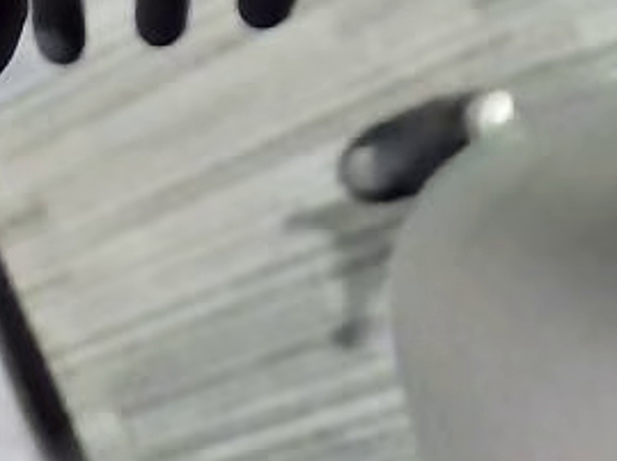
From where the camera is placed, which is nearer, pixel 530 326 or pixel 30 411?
pixel 530 326

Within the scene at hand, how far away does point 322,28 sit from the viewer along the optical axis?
0.564m

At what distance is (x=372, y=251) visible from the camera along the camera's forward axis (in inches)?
23.02

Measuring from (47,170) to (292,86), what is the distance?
0.249 meters

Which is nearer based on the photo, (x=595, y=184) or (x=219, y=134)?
(x=595, y=184)

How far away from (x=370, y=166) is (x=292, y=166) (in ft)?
0.210

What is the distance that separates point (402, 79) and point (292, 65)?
0.292 ft

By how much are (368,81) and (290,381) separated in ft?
0.857

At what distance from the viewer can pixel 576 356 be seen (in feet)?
0.457

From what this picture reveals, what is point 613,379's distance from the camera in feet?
0.420

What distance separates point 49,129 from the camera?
0.619m

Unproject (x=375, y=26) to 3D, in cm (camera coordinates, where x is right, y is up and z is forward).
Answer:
(5.3, 16.5, 55.8)

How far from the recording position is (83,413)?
0.655 metres

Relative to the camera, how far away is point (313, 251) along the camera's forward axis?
0.593 meters

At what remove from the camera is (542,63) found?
1.775 feet

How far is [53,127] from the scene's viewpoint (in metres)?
0.618

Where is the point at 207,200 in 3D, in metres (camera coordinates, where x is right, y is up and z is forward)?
(-0.089, 0.027, 0.602)

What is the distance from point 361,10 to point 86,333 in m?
0.384

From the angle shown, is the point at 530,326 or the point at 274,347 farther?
the point at 274,347

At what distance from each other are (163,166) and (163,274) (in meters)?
0.098

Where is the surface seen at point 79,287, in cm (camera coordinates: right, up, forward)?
(-21.7, -5.5, 63.6)
